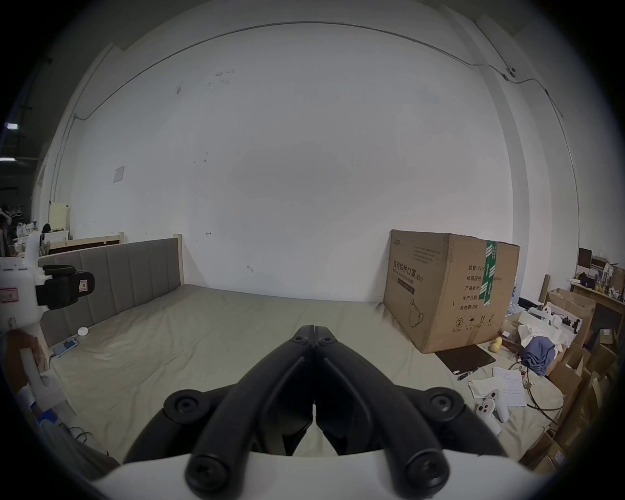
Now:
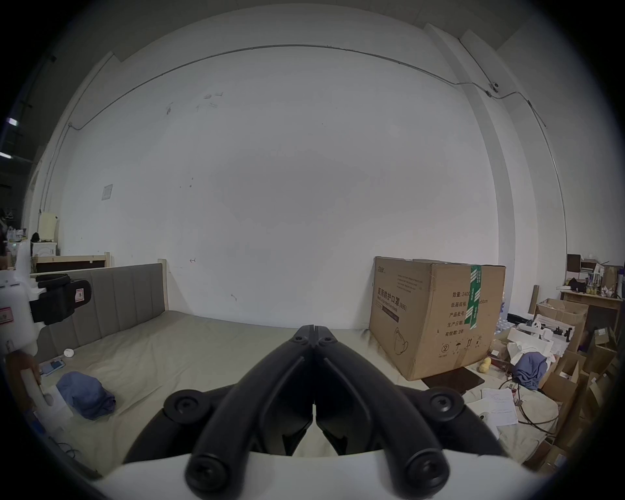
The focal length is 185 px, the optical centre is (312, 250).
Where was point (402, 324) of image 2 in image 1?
[418, 296]
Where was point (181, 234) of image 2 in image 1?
[196, 208]
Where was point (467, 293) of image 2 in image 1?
[482, 268]
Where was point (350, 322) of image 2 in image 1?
[365, 294]
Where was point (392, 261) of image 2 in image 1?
[409, 233]
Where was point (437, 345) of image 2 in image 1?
[451, 318]
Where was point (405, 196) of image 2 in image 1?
[421, 170]
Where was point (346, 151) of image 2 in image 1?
[362, 124]
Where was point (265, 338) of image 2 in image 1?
[281, 308]
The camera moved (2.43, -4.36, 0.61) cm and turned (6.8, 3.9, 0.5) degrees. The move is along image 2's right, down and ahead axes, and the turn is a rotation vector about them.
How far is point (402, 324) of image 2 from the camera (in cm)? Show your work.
Same point in image 1: (418, 296)
Lens distortion: too large to triangulate
Depth by eye ≈ 74.2 cm
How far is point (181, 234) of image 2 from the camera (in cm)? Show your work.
Same point in image 1: (196, 208)
Lens distortion: too large to triangulate
Depth by eye ≈ 114.6 cm
